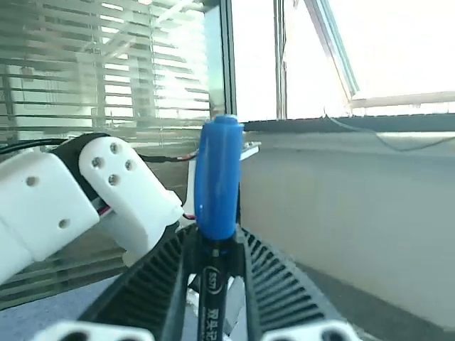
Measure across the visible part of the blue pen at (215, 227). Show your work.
Physical size: about 1.4 cm
Endpoints: (198, 226), (235, 229)
Size in pixels = sqrt((235 - 198)^2 + (229 - 226)^2) = 37 px
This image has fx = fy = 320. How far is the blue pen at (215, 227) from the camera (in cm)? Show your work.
Depth = focal length * physical size / size in pixels = 320 * 1.4 / 37 = 12.1 cm
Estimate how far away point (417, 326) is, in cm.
45.8
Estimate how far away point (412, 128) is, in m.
0.437
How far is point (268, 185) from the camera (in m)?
0.724
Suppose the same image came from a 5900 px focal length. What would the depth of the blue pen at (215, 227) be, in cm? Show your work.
Depth = focal length * physical size / size in pixels = 5900 * 1.4 / 37 = 223.2 cm
